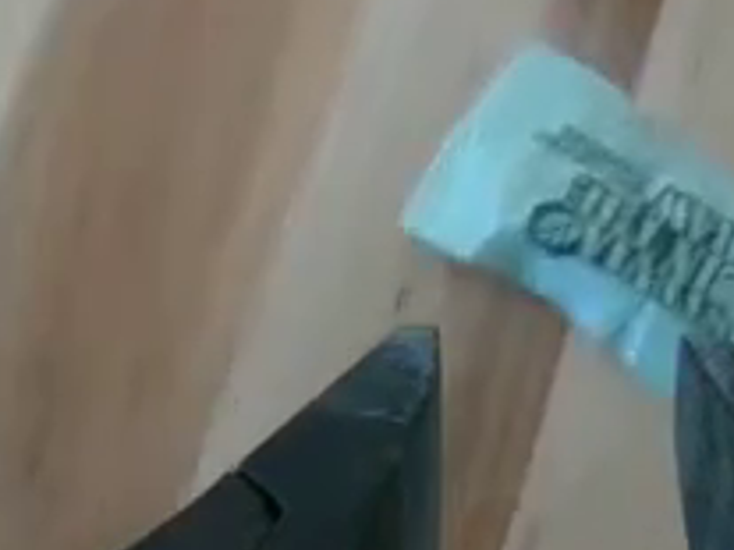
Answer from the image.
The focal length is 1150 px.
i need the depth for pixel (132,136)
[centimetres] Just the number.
17.2
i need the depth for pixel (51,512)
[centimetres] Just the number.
16.5
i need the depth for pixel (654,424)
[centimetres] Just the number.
16.3
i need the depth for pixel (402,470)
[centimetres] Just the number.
8.6
